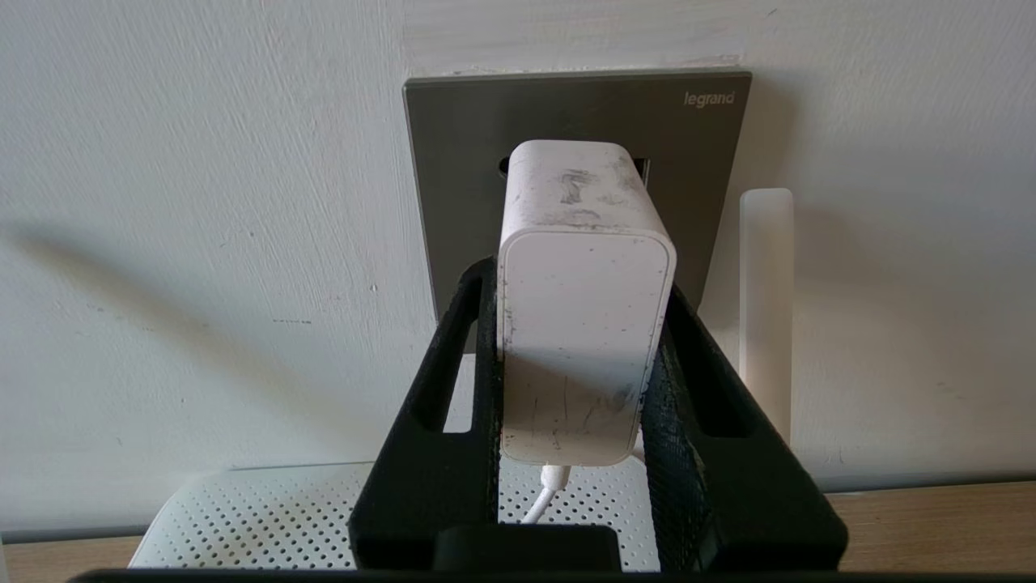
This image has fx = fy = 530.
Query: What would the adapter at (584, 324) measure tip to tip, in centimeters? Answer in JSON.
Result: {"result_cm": 7.2}
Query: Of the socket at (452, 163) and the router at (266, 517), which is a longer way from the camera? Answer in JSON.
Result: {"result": "router"}
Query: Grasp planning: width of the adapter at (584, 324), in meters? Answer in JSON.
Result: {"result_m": 0.030}
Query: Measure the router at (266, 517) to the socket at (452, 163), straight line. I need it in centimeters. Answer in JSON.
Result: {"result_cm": 16.8}
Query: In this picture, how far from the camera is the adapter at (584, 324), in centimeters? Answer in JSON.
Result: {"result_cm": 9.6}
